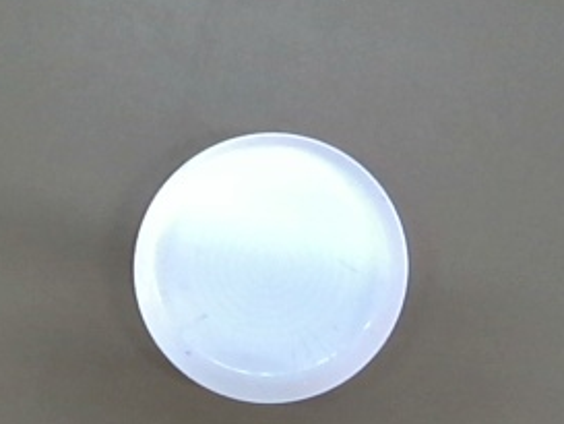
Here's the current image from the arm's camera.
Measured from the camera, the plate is 54.5 centimeters away.
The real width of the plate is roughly 18.5 centimeters.
